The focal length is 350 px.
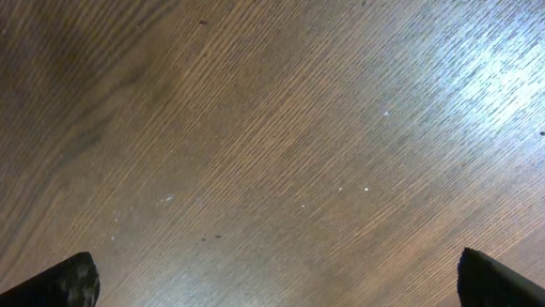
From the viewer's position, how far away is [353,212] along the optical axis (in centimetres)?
24.8

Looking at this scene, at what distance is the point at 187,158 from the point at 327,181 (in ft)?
0.310

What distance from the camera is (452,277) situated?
280mm

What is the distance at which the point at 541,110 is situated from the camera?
8.70 inches

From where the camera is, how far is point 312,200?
243 mm

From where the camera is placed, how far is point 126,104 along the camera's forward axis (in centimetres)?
20.7

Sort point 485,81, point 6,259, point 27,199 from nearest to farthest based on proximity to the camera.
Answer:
point 485,81
point 27,199
point 6,259

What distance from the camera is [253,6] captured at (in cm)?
18.7

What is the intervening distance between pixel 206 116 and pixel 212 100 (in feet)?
0.036

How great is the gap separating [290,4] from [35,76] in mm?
153

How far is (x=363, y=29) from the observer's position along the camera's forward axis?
7.68 inches

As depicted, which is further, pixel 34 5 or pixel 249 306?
pixel 249 306

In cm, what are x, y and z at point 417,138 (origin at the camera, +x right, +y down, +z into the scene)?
(9.4, -1.0, 22.6)

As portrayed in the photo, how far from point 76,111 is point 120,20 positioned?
2.49 inches

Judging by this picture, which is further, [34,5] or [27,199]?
[27,199]

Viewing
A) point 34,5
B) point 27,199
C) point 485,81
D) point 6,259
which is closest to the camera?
point 34,5

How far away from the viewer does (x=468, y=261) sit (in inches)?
3.60

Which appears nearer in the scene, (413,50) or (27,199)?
(413,50)

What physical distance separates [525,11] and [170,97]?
21.0 cm

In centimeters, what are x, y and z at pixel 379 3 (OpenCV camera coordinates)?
(5.9, -8.2, 18.9)

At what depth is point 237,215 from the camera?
24.5 cm

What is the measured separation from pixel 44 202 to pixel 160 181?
84 millimetres

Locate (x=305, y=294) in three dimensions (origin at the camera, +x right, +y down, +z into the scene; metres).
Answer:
(0.026, 0.113, 0.280)
